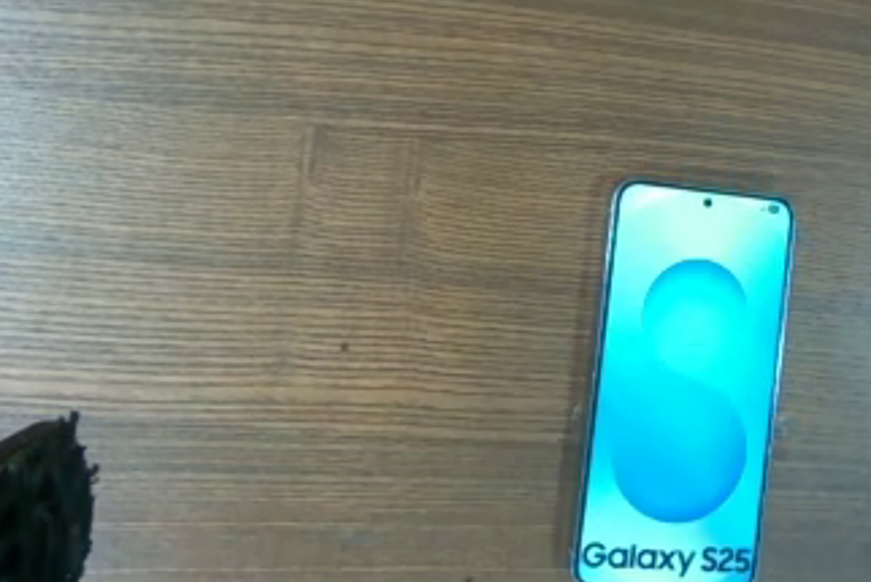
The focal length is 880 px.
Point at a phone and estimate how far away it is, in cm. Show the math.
Pixel: (704, 242)
Endpoints: (595, 382), (775, 402)
Apparent size = √((775 − 595)² + (402 − 382)²) = 181 px
True size ≈ 6.8 cm
Depth = focal length × true size / apparent size = 880 × 6.8 / 181 = 33.1 cm
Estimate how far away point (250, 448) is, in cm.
29.2
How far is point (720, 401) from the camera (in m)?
0.318
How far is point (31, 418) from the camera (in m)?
0.278
